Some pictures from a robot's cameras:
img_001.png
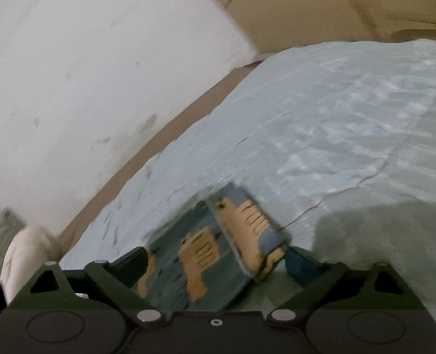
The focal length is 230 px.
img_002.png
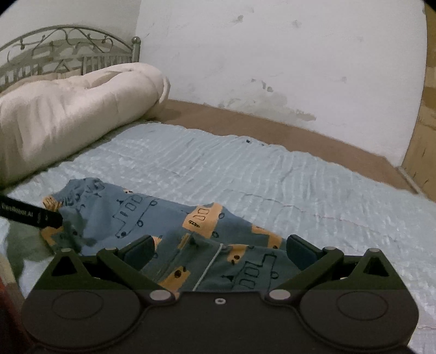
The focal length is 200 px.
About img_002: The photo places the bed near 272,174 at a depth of eighteen inches.
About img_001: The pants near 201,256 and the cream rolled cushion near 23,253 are forty-one inches apart.
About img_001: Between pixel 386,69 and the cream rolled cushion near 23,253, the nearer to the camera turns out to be pixel 386,69.
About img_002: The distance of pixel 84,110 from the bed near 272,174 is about twenty inches.
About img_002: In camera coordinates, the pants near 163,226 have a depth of ten inches.
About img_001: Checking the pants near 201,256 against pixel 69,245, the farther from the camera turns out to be pixel 69,245.
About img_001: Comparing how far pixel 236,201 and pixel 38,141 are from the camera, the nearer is pixel 236,201.
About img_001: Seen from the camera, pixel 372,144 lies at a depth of six inches.
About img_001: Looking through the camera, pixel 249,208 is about eight inches away.
